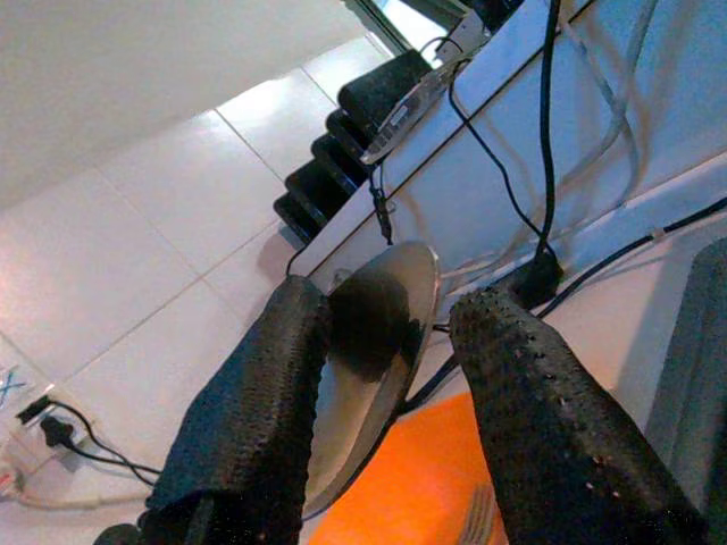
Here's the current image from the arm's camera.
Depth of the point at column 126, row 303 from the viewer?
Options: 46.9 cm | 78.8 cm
78.8 cm

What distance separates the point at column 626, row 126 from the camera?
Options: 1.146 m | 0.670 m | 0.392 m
0.392 m

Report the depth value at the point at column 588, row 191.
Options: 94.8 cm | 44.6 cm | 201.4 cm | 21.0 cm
44.6 cm

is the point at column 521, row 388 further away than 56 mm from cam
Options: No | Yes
Yes

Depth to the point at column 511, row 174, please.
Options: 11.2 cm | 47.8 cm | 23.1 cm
47.8 cm

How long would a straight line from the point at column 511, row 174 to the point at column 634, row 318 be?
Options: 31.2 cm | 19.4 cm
19.4 cm

